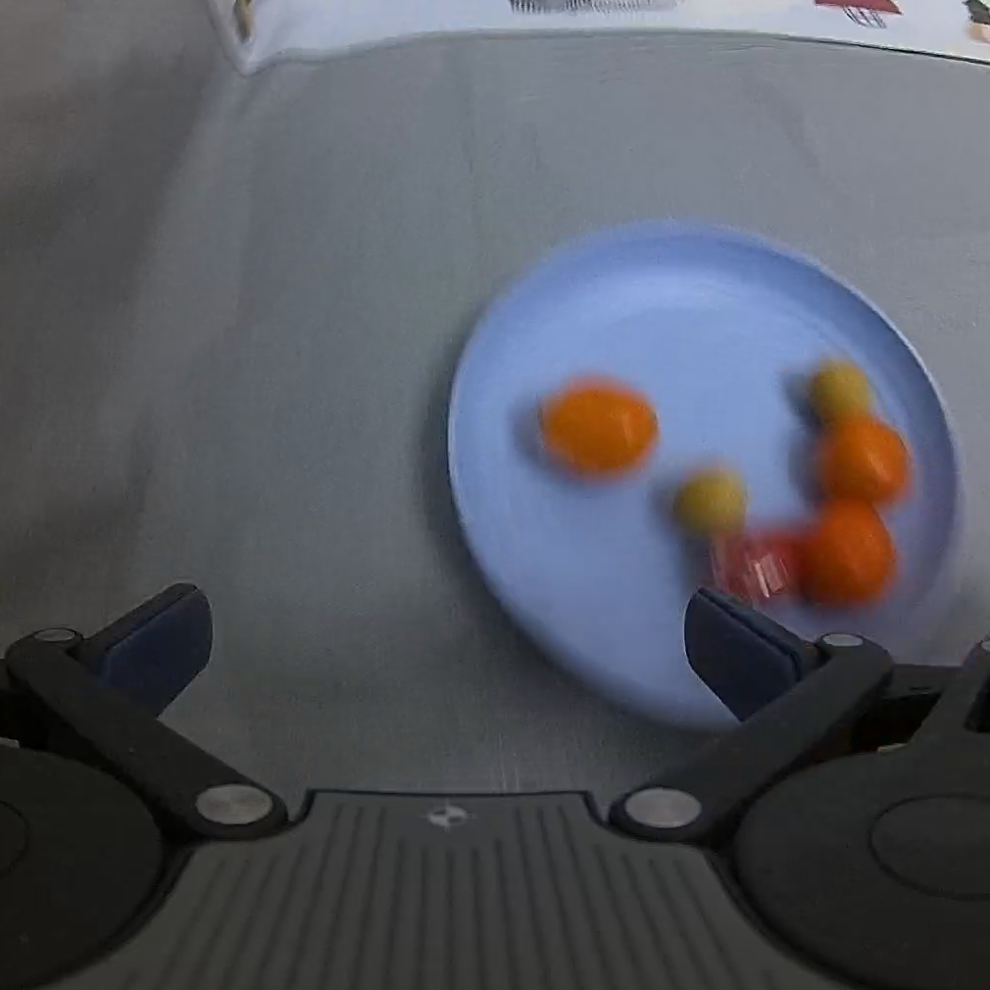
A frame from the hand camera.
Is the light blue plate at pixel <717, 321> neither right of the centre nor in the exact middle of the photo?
no

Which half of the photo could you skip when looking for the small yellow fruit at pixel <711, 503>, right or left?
left

